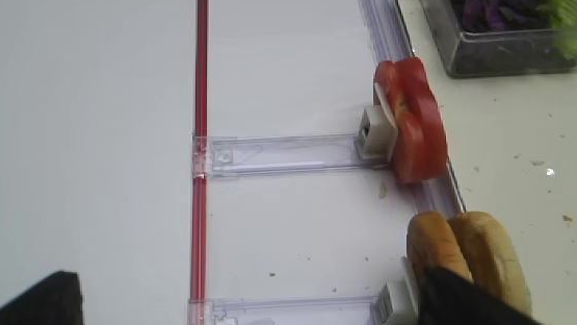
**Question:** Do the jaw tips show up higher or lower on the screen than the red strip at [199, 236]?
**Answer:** lower

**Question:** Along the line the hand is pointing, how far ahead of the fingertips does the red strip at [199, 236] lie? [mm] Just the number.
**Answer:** 229

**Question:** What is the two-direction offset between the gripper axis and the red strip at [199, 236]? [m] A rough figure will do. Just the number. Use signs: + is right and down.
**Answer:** -0.03, 0.10

